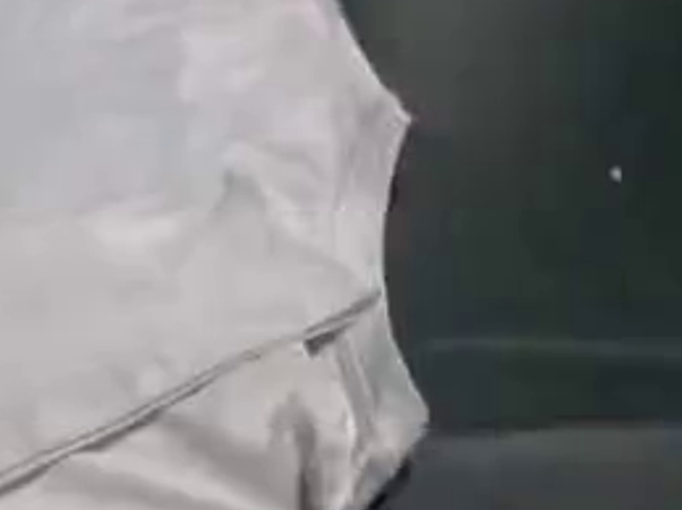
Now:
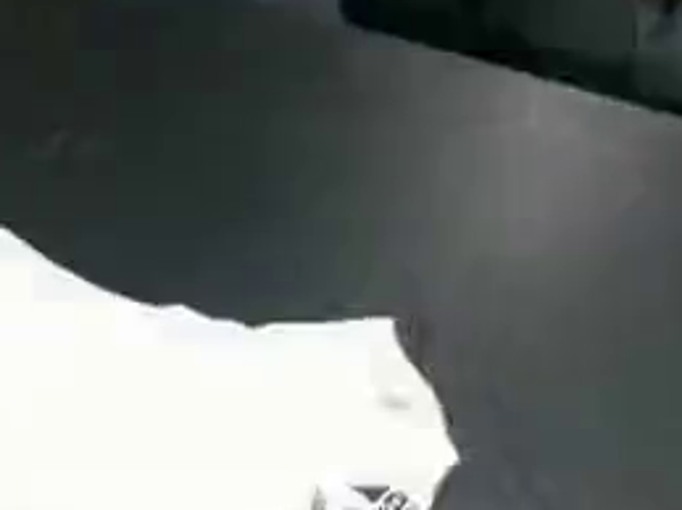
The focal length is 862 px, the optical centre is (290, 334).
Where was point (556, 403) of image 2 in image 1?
[445, 96]
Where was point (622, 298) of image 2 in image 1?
[488, 21]
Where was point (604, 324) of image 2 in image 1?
[475, 40]
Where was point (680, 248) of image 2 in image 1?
out of view
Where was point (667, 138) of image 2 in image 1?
out of view
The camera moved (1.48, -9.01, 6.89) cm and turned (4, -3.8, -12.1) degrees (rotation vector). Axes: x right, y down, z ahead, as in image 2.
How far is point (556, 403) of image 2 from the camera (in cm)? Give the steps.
Match in image 1: (445, 96)
Lens distortion: small
With the camera's turn undone = (445, 96) rotated by (-4, 3.8, 12.1) degrees = (542, 200)
Parallax in y = 200 - 403 = -203 px
Pixels from centre = 200 - 334 = -134 px
Depth = (focal length * move down - pixels from centre * move ahead) / parallax = (862 * (-9.01) - (-134) * 6.89) / (-203) = (-7766.62 - (-923.26)) / (-203) = -6843.36 / (-203) = 33.7 cm
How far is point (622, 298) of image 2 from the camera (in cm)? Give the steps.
Match in image 1: (488, 21)
Lens distortion: small
With the camera's turn undone = (488, 21) rotated by (-4, 3.8, 12.1) degrees = (599, 136)
Parallax in y = 136 - 298 = -162 px
Pixels from centre = 136 - 334 = -198 px
Depth = (focal length * move down - pixels from centre * move ahead) / parallax = (862 * (-9.01) - (-198) * 6.89) / (-162) = (-7766.62 - (-1364.22)) / (-162) = -6402.4 / (-162) = 39.5 cm
